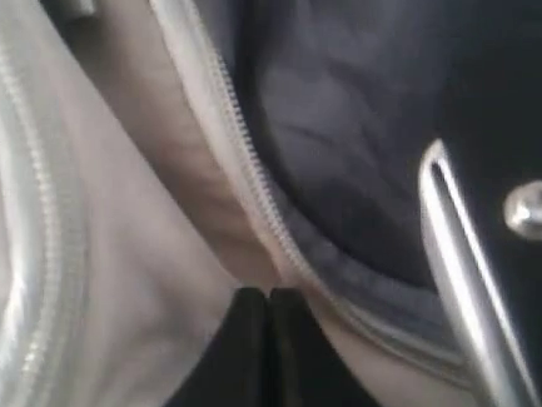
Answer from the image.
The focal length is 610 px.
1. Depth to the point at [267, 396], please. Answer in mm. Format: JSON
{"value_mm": 90}
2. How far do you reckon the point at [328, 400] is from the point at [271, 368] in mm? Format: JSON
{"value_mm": 15}
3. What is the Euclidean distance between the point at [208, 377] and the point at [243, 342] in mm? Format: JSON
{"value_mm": 10}
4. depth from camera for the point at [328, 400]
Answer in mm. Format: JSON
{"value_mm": 80}
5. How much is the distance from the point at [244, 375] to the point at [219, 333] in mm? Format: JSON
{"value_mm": 13}
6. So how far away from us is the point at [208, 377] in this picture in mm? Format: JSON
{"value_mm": 85}
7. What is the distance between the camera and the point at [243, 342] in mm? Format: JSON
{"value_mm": 94}
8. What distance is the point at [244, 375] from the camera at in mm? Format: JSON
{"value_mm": 86}
